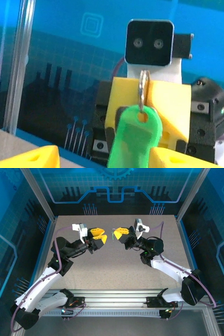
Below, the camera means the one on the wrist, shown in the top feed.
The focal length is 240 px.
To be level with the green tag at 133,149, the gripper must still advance 1.0in.
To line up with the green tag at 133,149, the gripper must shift right.
